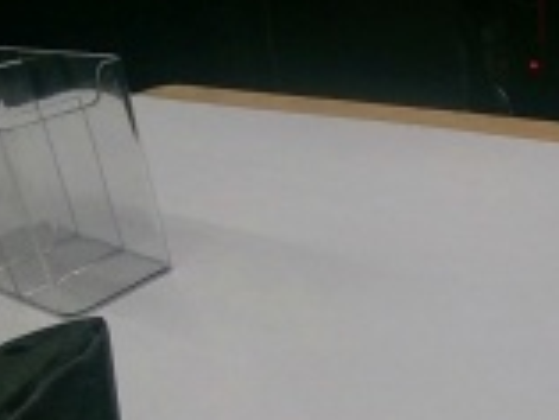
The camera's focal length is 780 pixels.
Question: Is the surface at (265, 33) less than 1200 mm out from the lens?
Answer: no

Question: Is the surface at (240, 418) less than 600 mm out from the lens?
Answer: yes

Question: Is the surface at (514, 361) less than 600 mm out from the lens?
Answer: yes

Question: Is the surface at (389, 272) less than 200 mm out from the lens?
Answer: no

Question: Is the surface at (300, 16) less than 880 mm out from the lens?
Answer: no

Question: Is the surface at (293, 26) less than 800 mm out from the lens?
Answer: no

